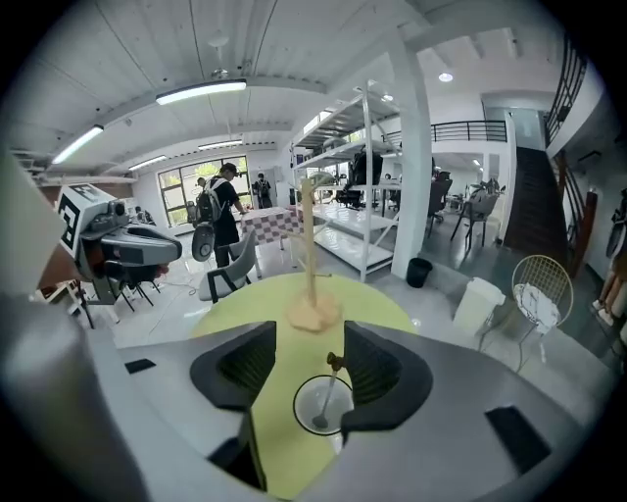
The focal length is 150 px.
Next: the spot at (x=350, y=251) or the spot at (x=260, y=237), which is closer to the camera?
The spot at (x=260, y=237)
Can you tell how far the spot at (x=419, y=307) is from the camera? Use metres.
~1.20 meters
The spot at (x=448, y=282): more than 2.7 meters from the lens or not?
No
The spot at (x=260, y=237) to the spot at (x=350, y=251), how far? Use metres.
~1.18 meters
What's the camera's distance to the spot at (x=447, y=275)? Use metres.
~1.21 meters
